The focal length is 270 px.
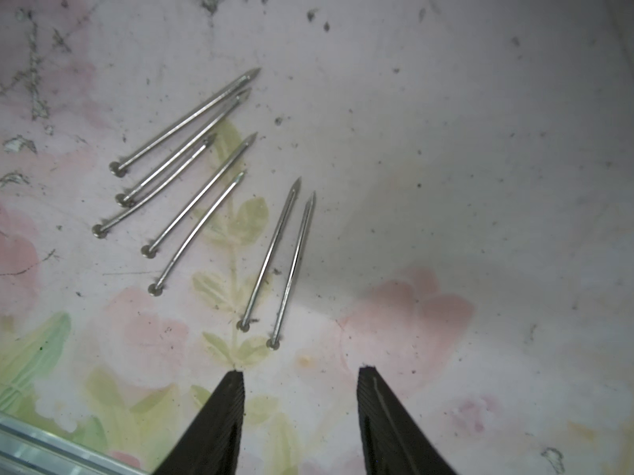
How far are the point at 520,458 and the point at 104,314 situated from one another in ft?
0.764

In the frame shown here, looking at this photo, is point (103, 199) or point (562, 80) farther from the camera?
point (103, 199)

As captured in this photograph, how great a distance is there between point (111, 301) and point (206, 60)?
0.126 metres

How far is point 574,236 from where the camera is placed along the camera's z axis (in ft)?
0.362

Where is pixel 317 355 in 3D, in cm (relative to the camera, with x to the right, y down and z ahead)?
(0.0, 5.6, 13.8)

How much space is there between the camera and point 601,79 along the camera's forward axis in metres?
0.094

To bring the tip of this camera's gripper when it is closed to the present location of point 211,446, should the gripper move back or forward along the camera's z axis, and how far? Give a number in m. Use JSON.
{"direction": "back", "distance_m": 0.032}

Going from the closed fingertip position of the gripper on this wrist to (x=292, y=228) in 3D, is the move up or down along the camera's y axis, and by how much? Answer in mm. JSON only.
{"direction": "up", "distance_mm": 52}

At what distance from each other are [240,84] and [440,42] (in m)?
0.072

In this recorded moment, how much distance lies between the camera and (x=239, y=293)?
13.0cm

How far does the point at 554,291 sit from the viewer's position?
118mm

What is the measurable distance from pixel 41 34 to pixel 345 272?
15.7 centimetres

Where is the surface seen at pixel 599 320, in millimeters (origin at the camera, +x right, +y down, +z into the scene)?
(117, 32, 121)

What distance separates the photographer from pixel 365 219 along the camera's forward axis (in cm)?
11.4

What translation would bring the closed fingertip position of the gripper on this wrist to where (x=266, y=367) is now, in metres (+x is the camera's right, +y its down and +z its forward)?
(-0.021, 0.017, 0.047)

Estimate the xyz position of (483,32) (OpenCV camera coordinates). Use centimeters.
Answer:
(5.5, -6.3, 9.1)

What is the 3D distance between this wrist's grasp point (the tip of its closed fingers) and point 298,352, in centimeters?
4.3

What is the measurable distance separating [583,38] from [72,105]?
0.631 feet

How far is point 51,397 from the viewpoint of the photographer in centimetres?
16.7

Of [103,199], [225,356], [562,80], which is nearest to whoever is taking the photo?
[562,80]

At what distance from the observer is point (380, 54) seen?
0.311ft

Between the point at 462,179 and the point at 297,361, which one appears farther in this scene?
the point at 297,361

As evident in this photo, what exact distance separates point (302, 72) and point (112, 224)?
109mm

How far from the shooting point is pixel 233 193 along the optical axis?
0.114 metres

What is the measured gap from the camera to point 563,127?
99mm

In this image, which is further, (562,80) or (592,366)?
(592,366)

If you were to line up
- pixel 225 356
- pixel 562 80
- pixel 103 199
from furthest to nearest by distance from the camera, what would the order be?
pixel 225 356, pixel 103 199, pixel 562 80
